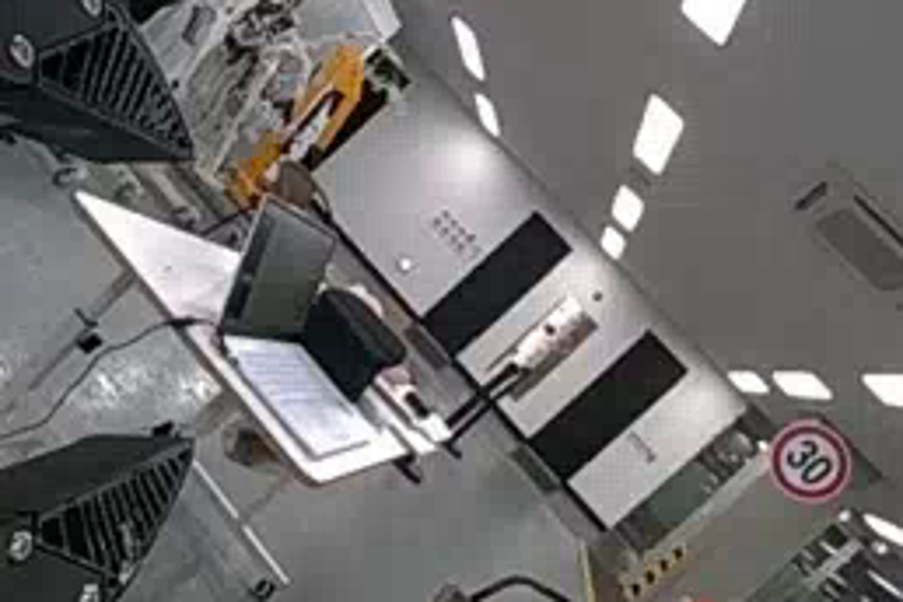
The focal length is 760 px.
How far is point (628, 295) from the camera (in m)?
9.312
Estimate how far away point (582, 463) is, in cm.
950.3
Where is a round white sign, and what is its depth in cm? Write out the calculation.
Pixel: (806, 453)
Opposite edges: (810, 421), (810, 502)
Size in the image = 502 − 421 = 81 px
Physical size ≈ 47.1 cm
Distance = focal length × physical size / size in the image = 760 × 47.1 / 81 = 441.9 cm
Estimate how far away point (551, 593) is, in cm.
209.3
